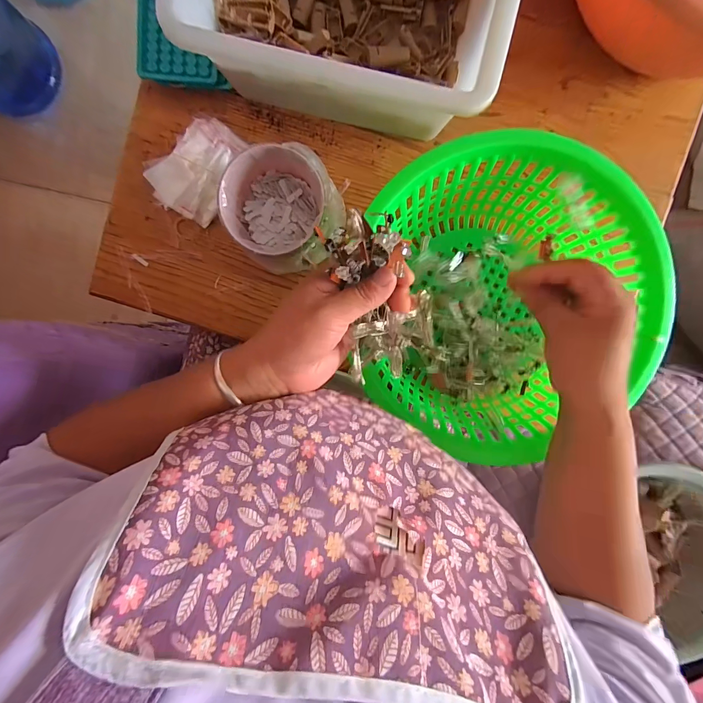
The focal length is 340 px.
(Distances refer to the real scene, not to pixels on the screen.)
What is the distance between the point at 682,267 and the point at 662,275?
737mm

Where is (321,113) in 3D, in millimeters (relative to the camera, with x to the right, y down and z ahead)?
(-38, -297, 426)

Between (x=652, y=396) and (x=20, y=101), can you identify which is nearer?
(x=652, y=396)

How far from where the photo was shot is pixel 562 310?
0.894 feet

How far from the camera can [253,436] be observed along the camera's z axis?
21.2 cm

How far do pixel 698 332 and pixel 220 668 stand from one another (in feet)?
3.899

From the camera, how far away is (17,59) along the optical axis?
2.750ft

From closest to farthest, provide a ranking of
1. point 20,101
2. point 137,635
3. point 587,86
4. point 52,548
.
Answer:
point 137,635 < point 52,548 < point 587,86 < point 20,101

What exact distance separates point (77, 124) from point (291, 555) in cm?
129.5

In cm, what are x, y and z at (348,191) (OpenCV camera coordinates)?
(-0.4, -20.8, 44.5)

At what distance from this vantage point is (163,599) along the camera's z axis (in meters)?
0.147

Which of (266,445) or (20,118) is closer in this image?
(266,445)

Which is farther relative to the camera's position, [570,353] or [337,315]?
[570,353]

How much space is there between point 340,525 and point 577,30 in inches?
23.66

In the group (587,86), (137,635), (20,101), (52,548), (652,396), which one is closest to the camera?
(137,635)

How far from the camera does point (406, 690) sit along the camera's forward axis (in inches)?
5.60

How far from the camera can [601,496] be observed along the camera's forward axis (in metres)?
0.282

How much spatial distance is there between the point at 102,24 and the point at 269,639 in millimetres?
1390

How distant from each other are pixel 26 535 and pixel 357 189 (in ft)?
1.460

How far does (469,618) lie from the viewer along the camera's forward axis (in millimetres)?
180

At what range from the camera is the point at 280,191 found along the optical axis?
1.386 feet

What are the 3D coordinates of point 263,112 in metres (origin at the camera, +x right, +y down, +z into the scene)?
(-0.112, -0.303, 0.434)

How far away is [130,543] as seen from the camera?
0.154 meters
